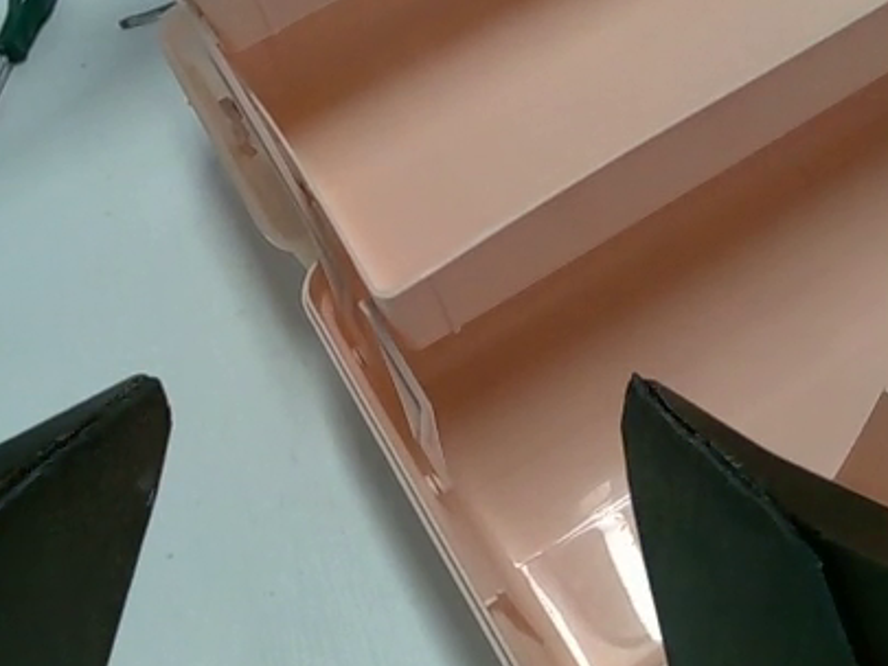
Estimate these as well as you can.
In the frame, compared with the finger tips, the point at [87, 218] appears higher.
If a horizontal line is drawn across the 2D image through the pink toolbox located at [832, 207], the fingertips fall below it.
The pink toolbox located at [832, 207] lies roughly 386 mm from the fingertips.
